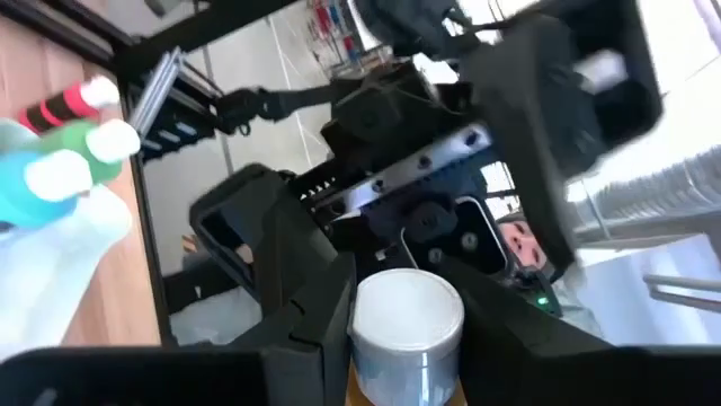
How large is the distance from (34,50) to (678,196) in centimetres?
365.2

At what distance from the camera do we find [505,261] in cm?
17.1

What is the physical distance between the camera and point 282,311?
70 mm

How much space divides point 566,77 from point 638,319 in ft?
13.038

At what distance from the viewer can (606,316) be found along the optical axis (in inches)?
127.92

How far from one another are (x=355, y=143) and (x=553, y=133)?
0.078 meters

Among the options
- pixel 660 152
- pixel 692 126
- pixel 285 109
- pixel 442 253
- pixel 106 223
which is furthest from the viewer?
pixel 660 152

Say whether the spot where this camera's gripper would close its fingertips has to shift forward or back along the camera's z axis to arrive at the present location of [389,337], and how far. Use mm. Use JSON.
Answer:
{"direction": "back", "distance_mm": 33}

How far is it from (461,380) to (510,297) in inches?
0.98

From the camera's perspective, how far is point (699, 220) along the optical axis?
280.3 centimetres

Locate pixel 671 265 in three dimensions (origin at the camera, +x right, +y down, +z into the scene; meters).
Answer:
(2.589, 0.497, 3.029)

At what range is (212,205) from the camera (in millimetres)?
155

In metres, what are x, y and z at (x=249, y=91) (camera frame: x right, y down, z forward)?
(-0.231, -0.232, 0.737)

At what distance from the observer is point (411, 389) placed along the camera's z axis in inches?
3.10

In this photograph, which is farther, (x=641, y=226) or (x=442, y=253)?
(x=641, y=226)

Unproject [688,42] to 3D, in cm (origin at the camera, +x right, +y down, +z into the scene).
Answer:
(238.4, -120.2, 264.9)

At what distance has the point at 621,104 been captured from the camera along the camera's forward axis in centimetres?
13.6

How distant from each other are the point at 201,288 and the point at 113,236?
0.623 meters

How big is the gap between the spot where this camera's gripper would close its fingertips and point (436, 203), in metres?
0.069

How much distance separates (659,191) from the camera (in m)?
2.923

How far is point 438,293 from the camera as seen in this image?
8.6 centimetres

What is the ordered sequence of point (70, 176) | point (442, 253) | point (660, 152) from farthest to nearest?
point (660, 152) → point (70, 176) → point (442, 253)

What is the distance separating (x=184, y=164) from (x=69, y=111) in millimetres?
1677

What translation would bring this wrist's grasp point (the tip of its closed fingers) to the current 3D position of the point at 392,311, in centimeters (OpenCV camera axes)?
(-0.4, 0.5, -2.7)

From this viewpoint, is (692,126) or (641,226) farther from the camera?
(641,226)

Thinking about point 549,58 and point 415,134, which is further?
point 415,134

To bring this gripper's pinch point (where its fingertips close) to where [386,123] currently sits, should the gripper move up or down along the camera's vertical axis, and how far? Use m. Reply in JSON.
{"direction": "up", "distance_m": 0.054}
